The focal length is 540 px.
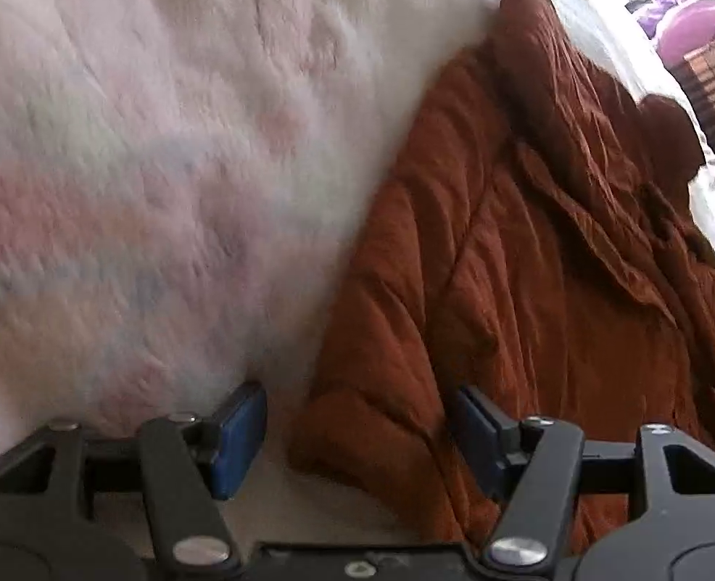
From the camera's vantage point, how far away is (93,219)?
0.131 m

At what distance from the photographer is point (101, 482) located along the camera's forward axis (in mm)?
90

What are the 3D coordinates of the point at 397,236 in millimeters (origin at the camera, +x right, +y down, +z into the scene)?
(15, -20, 203)

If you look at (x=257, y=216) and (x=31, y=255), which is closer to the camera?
(x=31, y=255)

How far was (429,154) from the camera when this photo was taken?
0.244 metres

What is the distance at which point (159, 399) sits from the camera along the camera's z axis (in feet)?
0.437

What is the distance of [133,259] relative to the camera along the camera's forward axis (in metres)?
0.138

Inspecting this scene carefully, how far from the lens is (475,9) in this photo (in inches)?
15.25

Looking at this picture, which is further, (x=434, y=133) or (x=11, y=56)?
(x=434, y=133)

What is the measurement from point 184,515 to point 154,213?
0.321 feet

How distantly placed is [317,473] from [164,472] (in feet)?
0.264

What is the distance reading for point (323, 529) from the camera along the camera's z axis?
0.525ft

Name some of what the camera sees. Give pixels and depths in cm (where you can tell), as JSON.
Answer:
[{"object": "brown quilted garment", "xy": [532, 286]}, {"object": "fluffy white blanket", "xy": [75, 141], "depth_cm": 13.3}]

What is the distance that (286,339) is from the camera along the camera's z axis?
0.539ft

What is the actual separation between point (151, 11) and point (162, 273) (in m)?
0.104

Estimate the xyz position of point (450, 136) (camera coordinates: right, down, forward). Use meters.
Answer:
(0.046, -0.076, 0.260)

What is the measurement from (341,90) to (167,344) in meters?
0.144

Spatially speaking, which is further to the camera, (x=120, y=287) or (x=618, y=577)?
(x=120, y=287)
